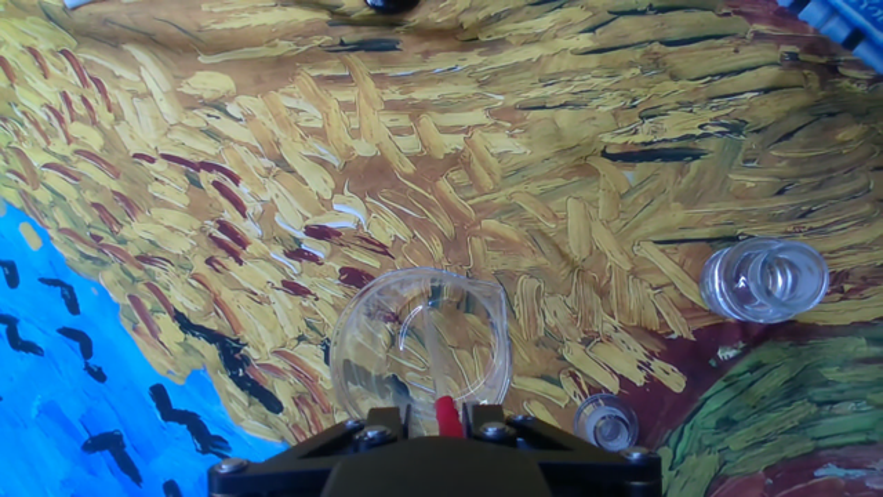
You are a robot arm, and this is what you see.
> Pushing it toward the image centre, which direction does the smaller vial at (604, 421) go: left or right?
left
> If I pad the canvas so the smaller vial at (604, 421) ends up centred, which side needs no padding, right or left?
left
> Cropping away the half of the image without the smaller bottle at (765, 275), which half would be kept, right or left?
right
